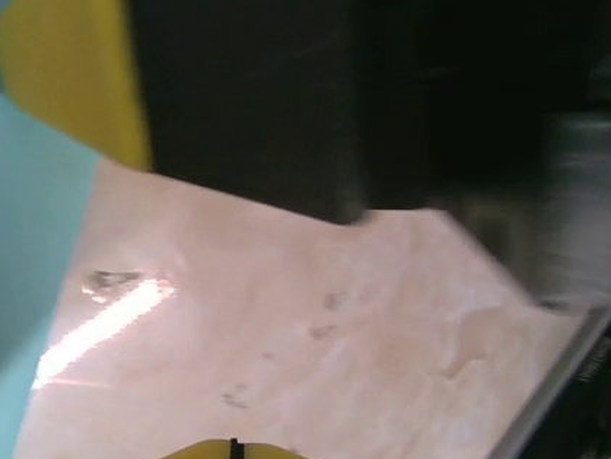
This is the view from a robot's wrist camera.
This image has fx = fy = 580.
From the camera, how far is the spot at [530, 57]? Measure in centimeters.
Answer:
7.1 centimeters
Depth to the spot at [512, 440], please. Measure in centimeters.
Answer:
31.4 centimeters
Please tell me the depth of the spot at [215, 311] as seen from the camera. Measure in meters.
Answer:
0.152 meters
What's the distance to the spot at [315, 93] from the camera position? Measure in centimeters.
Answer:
7.8 centimeters
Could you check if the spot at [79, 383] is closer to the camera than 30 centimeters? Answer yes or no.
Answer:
yes
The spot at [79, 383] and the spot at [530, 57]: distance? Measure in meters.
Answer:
0.110 meters
